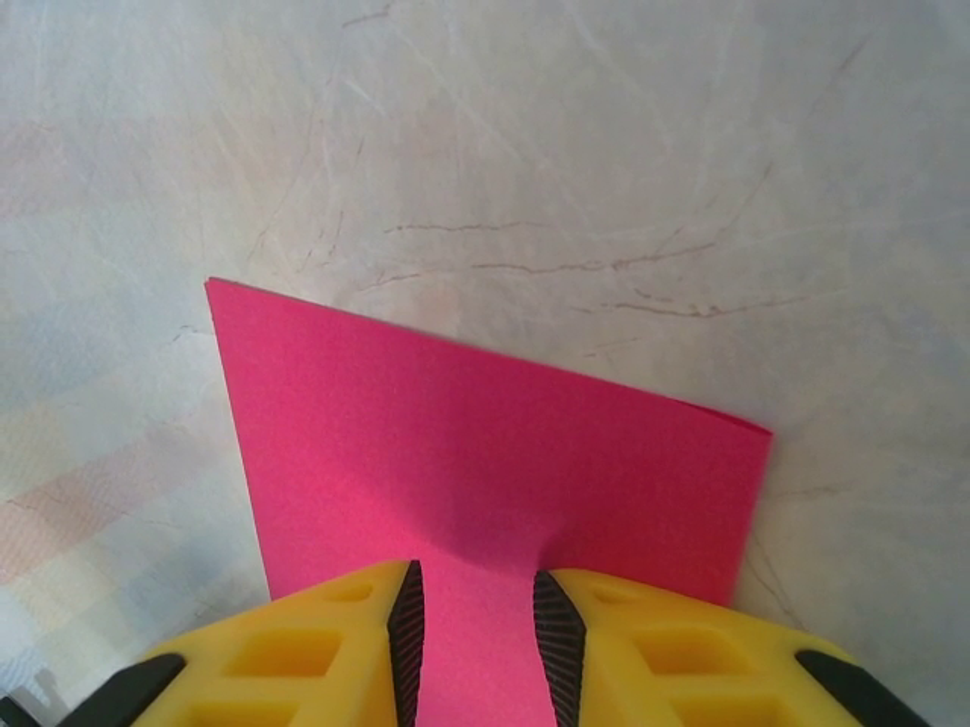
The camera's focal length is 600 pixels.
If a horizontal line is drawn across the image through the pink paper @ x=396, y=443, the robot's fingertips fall below it.
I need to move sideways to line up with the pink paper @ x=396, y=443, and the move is 1.5 centimetres to the left.
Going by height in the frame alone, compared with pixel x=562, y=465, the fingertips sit lower.
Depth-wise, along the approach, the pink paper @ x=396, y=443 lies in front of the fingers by 1.3 centimetres.
